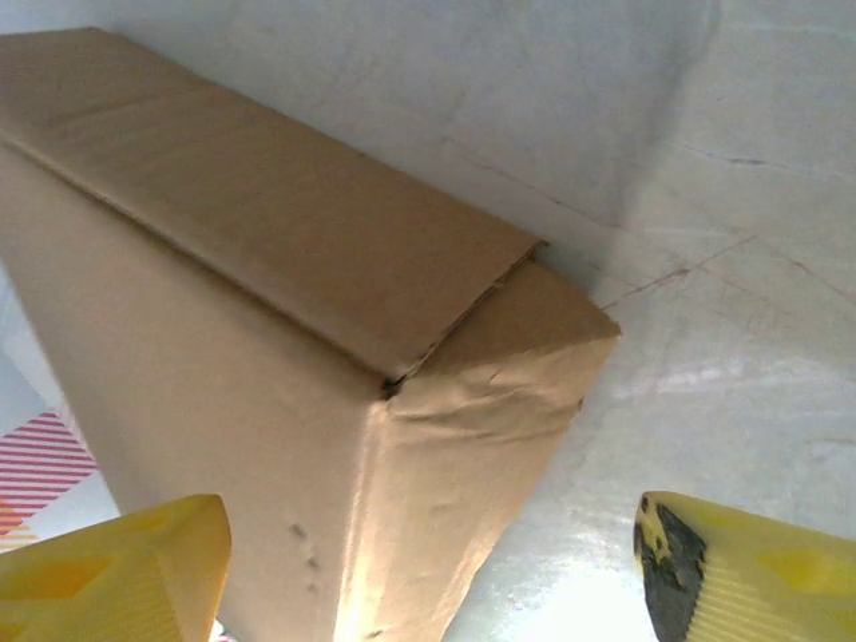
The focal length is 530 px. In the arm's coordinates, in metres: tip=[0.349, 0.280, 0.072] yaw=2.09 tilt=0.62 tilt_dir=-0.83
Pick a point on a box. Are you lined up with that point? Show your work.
Box: pixel (284, 328)
Where the gripper would land if lowered vertically: (500, 432)
Error right in the image ≈ -0.032 m
Error up in the image ≈ 0.029 m
Image right, in the arm's axes = (cos(yaw), sin(yaw)) = (cos(2.09), sin(2.09)) = (-0.496, 0.868)
Image up, in the arm's axes = (-sin(yaw), cos(yaw)) = (-0.868, -0.496)
Move = error right · image right + error up · image up = -0.032 · (-0.496, 0.868) + 0.029 · (-0.868, -0.496) = (-0.009, -0.042) m
Goal = tip + move = (0.349, 0.280) + (-0.009, -0.042) = (0.340, 0.238) m
Distance to move = √((-0.009)² + (-0.042)²) = 0.043 m
Lined up (within 0.02 m)? 0.043 ≥ 0.02, so no
